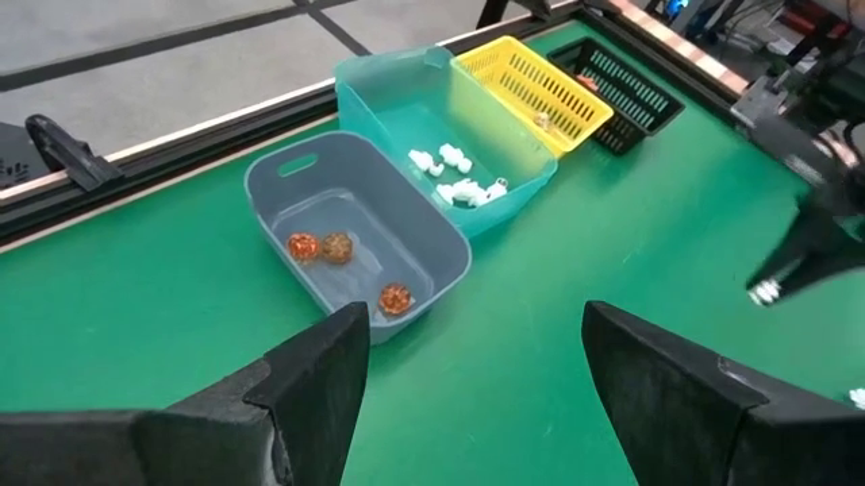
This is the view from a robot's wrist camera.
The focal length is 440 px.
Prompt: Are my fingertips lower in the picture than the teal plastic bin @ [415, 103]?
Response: yes

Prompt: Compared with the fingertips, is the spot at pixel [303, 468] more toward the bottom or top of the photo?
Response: bottom

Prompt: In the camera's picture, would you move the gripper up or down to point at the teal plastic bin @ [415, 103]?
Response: up

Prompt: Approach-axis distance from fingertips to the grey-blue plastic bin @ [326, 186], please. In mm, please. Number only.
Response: 265

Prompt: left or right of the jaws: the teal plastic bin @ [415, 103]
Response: left

